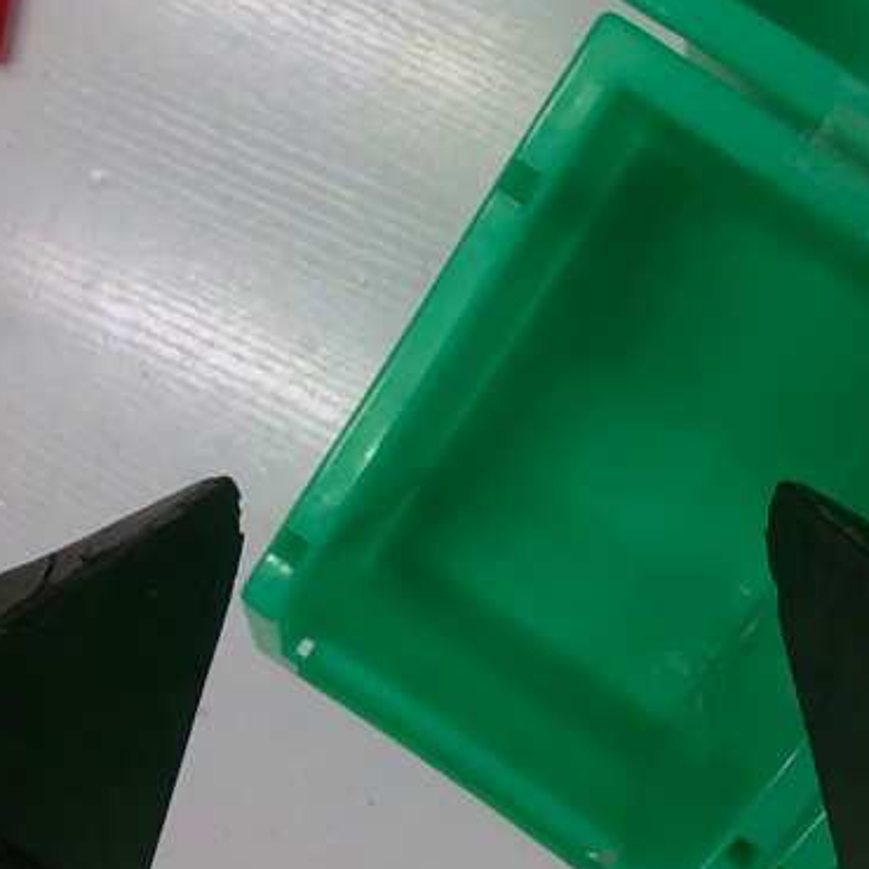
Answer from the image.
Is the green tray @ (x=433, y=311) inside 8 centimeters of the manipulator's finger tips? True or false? True.
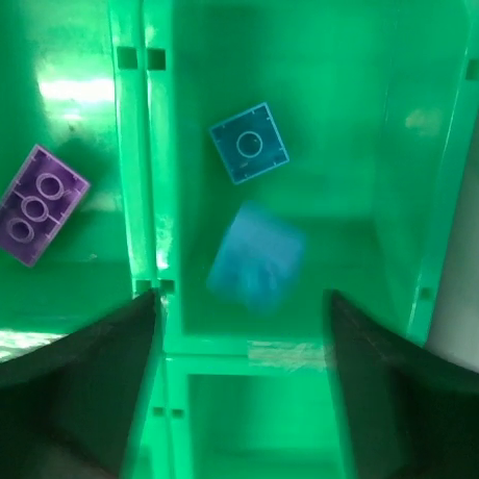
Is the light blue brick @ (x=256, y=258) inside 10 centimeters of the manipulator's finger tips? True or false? True.
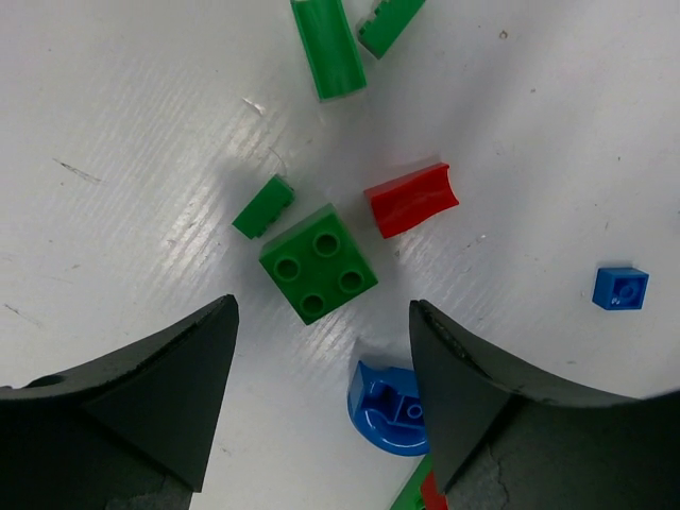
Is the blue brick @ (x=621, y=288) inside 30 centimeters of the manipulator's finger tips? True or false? True.
